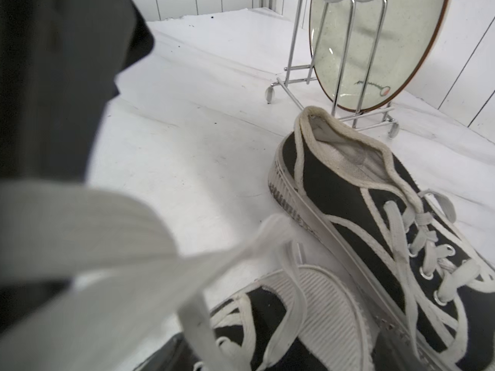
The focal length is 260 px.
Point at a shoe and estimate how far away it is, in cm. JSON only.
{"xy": [435, 294], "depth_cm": 15.5}
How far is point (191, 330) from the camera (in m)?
0.094
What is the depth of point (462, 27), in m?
0.362
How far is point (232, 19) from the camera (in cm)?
54.2
